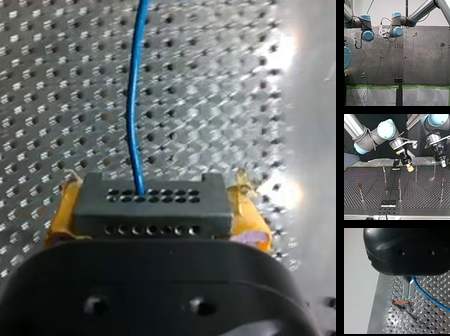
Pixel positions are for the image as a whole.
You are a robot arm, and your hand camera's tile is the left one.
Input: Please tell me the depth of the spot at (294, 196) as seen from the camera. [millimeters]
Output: Estimated at 374 millimeters.
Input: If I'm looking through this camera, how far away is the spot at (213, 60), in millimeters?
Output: Estimated at 368 millimeters.
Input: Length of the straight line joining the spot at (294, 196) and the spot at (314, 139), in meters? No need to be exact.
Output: About 0.05 meters apart.
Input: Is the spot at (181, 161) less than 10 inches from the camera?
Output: No
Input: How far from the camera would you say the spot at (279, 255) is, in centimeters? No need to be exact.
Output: The camera is 38 centimeters from the spot at (279, 255).
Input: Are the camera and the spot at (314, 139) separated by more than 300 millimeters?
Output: Yes
